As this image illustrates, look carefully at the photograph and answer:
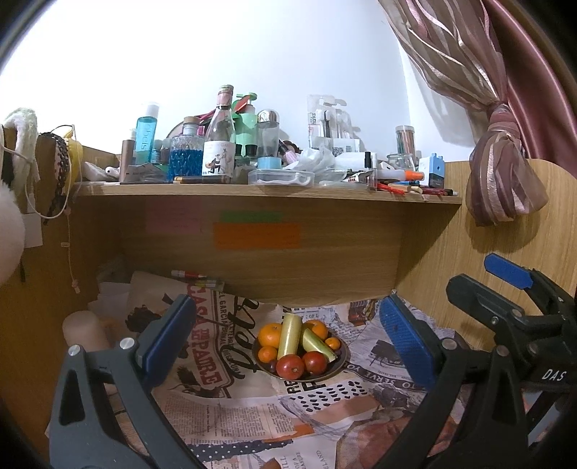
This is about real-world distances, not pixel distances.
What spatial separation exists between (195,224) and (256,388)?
1.233 feet

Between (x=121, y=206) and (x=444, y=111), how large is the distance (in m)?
0.877

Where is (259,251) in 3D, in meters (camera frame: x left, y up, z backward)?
(0.070, -0.046, -0.531)

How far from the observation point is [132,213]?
1.458ft

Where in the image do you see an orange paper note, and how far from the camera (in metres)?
(257, 235), 0.523 metres

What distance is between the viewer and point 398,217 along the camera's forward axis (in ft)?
1.931

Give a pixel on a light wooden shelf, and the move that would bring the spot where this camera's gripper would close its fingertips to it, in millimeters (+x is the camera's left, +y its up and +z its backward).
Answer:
(267, 189), offset (29, 92, -162)

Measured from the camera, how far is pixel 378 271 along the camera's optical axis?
0.608 meters

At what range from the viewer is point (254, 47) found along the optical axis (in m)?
0.440

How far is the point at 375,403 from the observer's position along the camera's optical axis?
263mm

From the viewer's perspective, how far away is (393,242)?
0.600 meters

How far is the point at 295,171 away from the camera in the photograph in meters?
0.296

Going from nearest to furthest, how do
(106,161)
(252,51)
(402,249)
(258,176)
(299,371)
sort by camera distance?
(258,176) → (299,371) → (106,161) → (252,51) → (402,249)

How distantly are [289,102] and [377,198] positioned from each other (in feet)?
1.141

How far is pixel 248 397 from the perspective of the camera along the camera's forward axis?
0.292 meters

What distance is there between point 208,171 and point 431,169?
0.458 metres

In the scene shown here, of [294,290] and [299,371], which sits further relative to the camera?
[294,290]

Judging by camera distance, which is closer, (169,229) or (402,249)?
(169,229)

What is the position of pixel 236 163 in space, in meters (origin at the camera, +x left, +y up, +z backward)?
(0.087, 0.114, -0.347)

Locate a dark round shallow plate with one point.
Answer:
(343, 356)

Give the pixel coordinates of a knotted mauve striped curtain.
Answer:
[505, 162]
